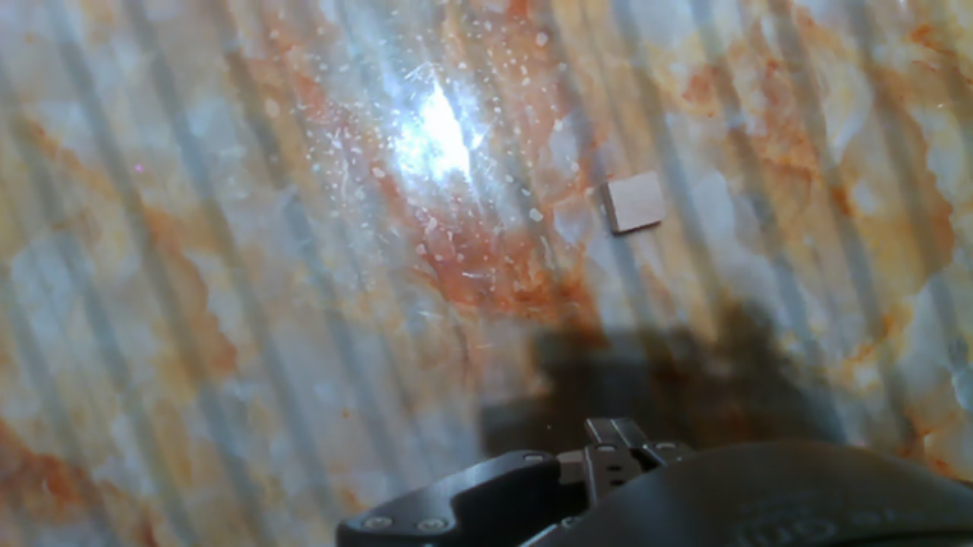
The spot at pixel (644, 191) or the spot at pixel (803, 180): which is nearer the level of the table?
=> The spot at pixel (803, 180).
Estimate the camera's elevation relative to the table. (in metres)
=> Roughly 0.424 m.
